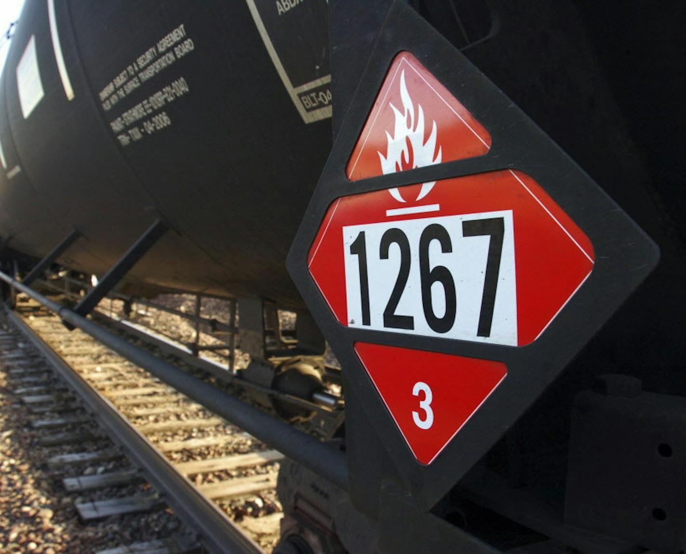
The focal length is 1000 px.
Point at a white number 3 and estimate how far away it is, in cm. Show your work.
Location: (423, 406)
Edges: (421, 381), (425, 429)
Apparent span = sqrt((425 - 421)^2 + (429 - 381)^2) = 48 px
Real span: about 4.1 cm
Distance from the camera = focal length * real span / apparent span = 1000 * 4.1 / 48 = 85.4 cm
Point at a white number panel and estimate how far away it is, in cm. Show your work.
Location: (435, 277)
Edges: (346, 271), (516, 282)
Apparent span = sqrt((516 - 346)^2 + (282 - 271)^2) = 170 px
Real span: about 14.4 cm
Distance from the camera = focal length * real span / apparent span = 1000 * 14.4 / 170 = 84.7 cm
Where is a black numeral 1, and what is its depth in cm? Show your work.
Location: (363, 278)
Edges: (360, 232), (367, 324)
Apparent span = sqrt((367 - 360)^2 + (324 - 232)^2) = 92 px
Real span: about 8.6 cm
Distance from the camera = focal length * real span / apparent span = 1000 * 8.6 / 92 = 93.5 cm
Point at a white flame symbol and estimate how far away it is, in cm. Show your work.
Location: (409, 143)
Edges: (404, 70), (404, 201)
Apparent span = 201 - 70 = 131 px
Real span: about 11.2 cm
Distance from the camera = focal length * real span / apparent span = 1000 * 11.2 / 131 = 85.5 cm
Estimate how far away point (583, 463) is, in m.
0.90
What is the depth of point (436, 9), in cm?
95.3
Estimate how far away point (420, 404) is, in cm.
88.0
